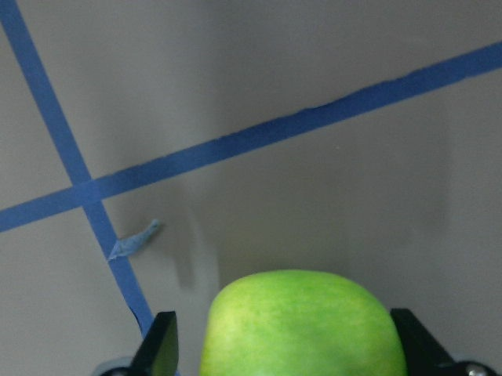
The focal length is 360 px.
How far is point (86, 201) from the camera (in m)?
0.160
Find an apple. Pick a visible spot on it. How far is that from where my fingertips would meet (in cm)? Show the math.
Where the fingertips would meet: pixel (281, 319), depth ≈ 16.0 cm
Apple: pixel (279, 323), depth ≈ 12.5 cm
Forward = object depth − fingertip depth = 12.5 − 16.0 = -3.5 cm
Right of the fingertips ≈ -0.3 cm
Down from the fingertips ≈ -1.2 cm
Distance = √(forward² + right² + down²) = √((-3.5)² + (-0.3)² + (-1.2)²) = 3.7 cm
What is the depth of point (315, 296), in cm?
13.2
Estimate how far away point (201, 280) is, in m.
0.170
